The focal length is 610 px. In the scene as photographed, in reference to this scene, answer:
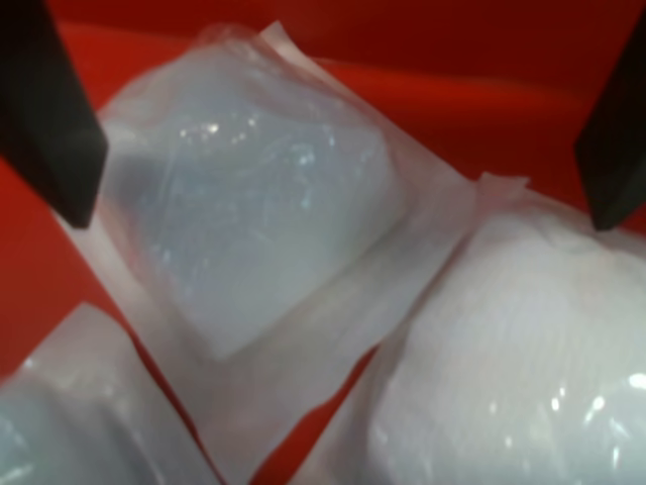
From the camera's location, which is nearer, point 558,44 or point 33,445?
point 33,445

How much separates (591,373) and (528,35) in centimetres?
7.9

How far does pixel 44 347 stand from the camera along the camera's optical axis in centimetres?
12.4

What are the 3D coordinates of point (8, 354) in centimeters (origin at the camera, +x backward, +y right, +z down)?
(-12.7, -6.5, 2.4)

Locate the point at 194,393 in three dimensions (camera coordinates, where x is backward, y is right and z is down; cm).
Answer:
(-11.4, -2.4, 2.9)

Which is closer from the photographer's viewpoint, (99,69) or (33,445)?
(33,445)

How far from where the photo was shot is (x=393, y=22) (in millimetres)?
139

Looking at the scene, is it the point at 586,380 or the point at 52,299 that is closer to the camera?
the point at 586,380

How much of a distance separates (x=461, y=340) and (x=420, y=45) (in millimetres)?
81

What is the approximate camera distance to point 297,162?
0.112 meters

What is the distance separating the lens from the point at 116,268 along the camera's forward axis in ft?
0.434

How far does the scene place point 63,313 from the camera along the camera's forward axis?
0.427ft

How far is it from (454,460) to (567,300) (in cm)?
2.6

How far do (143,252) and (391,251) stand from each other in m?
0.046

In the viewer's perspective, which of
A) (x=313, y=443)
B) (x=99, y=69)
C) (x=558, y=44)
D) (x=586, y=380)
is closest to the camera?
(x=586, y=380)

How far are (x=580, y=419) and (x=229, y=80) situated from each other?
83 millimetres

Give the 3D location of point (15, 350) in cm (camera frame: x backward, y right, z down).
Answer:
(-12.8, -6.3, 2.3)

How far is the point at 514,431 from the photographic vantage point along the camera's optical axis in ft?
0.256

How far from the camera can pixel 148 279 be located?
0.367ft

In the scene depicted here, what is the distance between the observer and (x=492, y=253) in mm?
93

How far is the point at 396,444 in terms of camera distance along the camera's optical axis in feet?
0.276

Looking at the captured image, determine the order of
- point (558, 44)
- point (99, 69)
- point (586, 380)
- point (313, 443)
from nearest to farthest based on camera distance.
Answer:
point (586, 380)
point (313, 443)
point (558, 44)
point (99, 69)

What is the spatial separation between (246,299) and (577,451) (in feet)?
0.192
